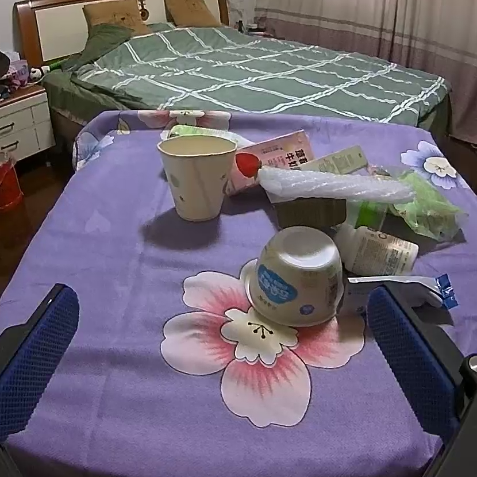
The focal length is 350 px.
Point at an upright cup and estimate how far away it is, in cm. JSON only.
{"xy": [196, 176], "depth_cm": 37.0}
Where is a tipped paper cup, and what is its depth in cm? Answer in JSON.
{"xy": [296, 279], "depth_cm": 27.0}
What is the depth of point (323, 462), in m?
0.175
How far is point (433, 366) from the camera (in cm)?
6.6
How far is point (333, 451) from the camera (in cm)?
18.2
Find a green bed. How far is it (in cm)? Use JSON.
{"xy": [256, 72], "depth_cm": 173.7}
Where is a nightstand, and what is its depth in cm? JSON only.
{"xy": [3, 130], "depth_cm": 166.0}
